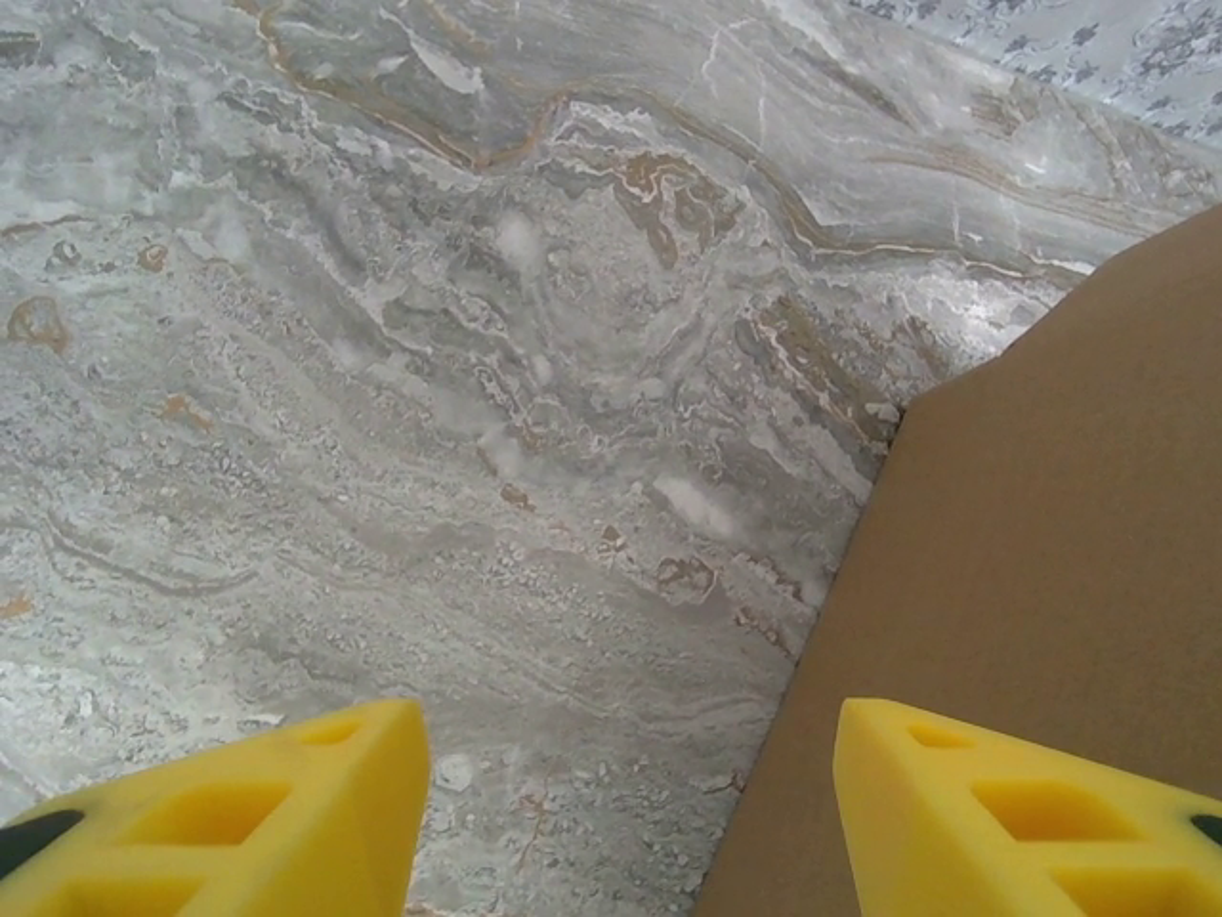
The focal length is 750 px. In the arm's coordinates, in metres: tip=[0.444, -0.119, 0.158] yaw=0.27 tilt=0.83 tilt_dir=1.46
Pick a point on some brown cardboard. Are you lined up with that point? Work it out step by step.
Brown cardboard: pixel (1032, 575)
Spot straight below the gripper: (450, 716)
Offset right in the image ≈ 0.127 m
Offset up in the image ≈ 0.034 m
Image right, in the arm's axes = (cos(yaw), sin(yaw)) = (cos(0.27), sin(0.27)) = (0.964, 0.267)
Image up, in the arm's axes = (-sin(yaw), cos(yaw)) = (-0.267, 0.964)
Move = offset right * image right + offset up * image up = 0.127 * (0.964, 0.267) + 0.034 * (-0.267, 0.964) = (0.113, 0.067) m
Goal = tip + move = (0.444, -0.119) + (0.113, 0.067) = (0.557, -0.052) m
Length of the move = sqrt(0.113^2 + 0.067^2) = 0.131 m
Lined up (within 0.02 m)? 0.131 >= 0.02, so no
